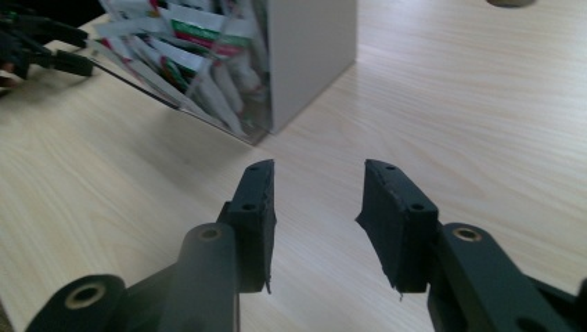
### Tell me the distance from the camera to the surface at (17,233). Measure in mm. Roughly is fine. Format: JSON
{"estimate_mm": 238}

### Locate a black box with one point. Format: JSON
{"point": null}

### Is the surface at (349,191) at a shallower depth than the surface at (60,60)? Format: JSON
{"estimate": true}

